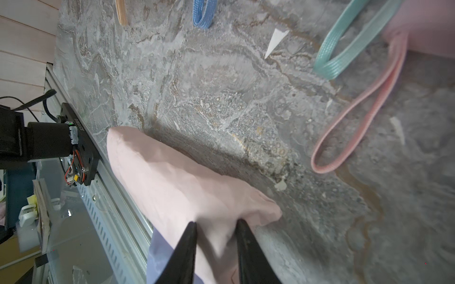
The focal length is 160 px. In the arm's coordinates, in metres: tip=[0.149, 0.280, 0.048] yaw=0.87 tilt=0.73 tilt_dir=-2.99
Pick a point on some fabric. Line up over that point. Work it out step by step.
Fabric: pixel (179, 192)
Spot straight below the gripper: (220, 230)
Offset right in the picture ≈ -0.028 m
Offset up in the picture ≈ 0.018 m
Picture right, in the arm's axes = (cos(yaw), sin(yaw)) = (cos(0.87), sin(0.87)) = (0.645, 0.764)
Picture up, in the arm's axes = (-sin(yaw), cos(yaw)) = (-0.764, 0.645)
Move = offset right × picture right + offset up × picture up = -0.028 × (0.645, 0.764) + 0.018 × (-0.764, 0.645) = (-0.032, -0.010) m
Goal = tip + move = (0.149, 0.280) + (-0.032, -0.010) = (0.117, 0.270) m
Length of the move = √((-0.032)² + (-0.010)²) = 0.034 m
Lined up already (within 0.02 m)? 0.034 ≥ 0.02, so no
